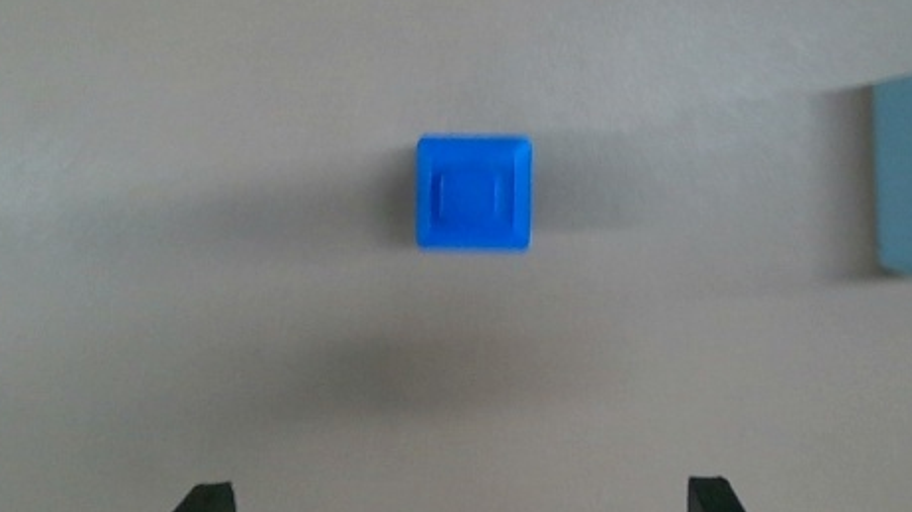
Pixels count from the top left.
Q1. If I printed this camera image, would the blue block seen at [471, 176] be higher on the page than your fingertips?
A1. Yes.

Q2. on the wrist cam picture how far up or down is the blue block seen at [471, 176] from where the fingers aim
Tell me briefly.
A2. It's 48 millimeters up.

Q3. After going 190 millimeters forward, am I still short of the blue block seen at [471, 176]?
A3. No.

